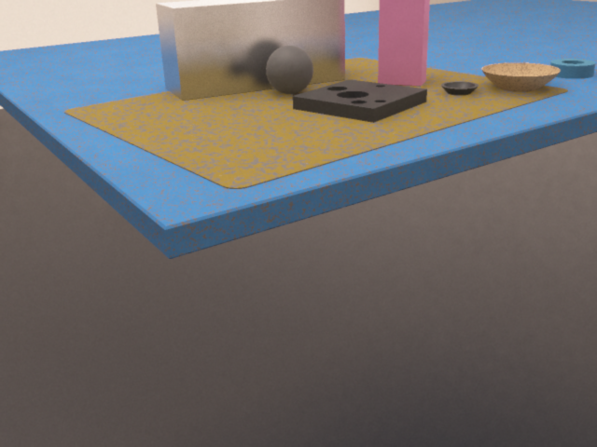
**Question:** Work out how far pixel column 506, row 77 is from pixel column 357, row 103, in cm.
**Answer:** 21.9

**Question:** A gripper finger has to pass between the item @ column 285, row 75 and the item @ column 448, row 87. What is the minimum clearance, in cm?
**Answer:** 17.8

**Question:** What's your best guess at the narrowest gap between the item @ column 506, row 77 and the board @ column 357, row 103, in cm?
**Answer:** 10.4

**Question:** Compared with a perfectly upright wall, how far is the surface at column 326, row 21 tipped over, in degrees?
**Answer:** 0

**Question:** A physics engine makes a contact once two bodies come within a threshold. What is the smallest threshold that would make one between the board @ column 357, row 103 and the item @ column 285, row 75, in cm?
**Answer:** 3.2

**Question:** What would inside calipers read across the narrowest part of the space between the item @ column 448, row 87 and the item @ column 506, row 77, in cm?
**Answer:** 1.8

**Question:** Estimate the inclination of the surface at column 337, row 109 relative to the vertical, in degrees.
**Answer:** 0

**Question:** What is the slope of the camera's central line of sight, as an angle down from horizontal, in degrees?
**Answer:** 24

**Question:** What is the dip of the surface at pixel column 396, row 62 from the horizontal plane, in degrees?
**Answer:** 90

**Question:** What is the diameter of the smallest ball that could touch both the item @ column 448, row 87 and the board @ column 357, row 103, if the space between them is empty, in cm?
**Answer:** 4.6

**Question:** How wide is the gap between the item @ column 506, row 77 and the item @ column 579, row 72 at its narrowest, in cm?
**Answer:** 5.5

